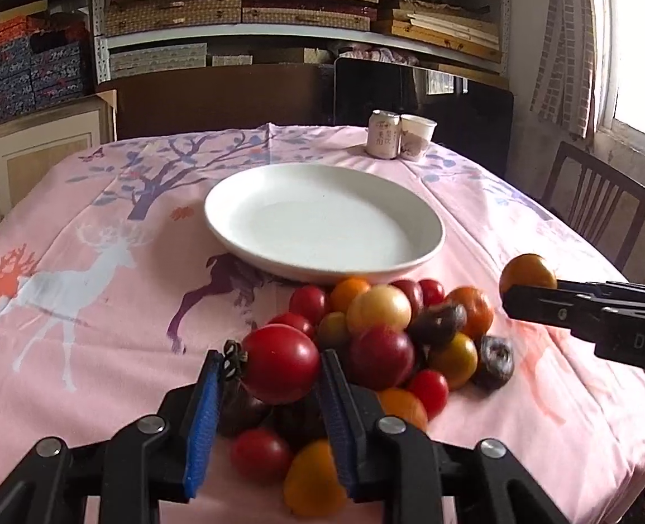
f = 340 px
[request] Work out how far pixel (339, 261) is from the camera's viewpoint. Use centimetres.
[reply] 33.0 cm.
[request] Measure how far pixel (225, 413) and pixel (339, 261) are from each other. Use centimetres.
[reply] 19.4 cm.
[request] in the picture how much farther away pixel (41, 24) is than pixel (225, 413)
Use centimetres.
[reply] 70.5 cm.
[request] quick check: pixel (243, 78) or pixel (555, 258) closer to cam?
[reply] Pixel (555, 258).
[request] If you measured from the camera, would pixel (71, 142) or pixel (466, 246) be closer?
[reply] Pixel (466, 246).
